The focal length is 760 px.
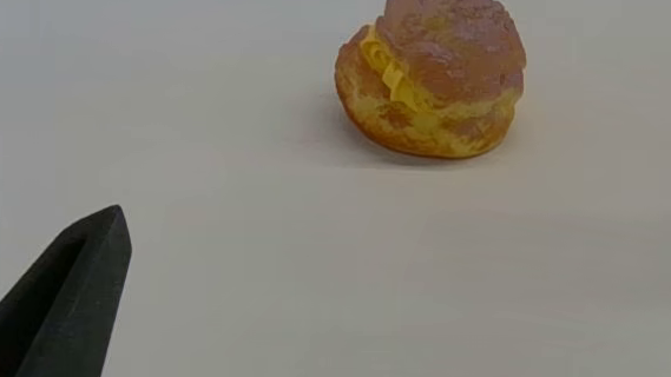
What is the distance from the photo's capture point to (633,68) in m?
0.388

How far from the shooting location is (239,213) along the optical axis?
11.41 inches

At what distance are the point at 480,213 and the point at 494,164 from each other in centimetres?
3.6

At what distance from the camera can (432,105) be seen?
0.991ft

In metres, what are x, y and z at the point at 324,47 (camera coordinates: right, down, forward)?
(-0.005, -0.072, 0.405)

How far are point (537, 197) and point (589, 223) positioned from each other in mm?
24

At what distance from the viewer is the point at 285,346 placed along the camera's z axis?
0.233m

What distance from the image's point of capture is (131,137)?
335mm

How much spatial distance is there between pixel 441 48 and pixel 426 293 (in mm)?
100

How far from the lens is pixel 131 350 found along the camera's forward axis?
0.233 m

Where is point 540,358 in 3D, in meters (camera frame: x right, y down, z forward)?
(0.063, 0.053, 0.228)

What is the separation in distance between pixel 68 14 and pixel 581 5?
11.53 inches

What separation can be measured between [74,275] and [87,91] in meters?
0.281

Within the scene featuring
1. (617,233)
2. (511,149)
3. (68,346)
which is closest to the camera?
(68,346)

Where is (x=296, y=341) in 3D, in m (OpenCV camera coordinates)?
(-0.012, 0.048, 0.235)

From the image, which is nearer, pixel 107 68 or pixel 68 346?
pixel 68 346

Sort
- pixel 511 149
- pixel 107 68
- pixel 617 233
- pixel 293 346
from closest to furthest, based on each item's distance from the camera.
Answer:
pixel 293 346 < pixel 617 233 < pixel 511 149 < pixel 107 68

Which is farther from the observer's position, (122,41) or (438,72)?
(122,41)

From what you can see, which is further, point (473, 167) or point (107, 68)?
point (107, 68)

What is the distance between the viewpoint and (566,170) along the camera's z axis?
313 millimetres

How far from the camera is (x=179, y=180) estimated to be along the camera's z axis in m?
0.308

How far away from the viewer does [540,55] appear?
398mm

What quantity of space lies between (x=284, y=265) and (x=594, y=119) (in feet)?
0.552
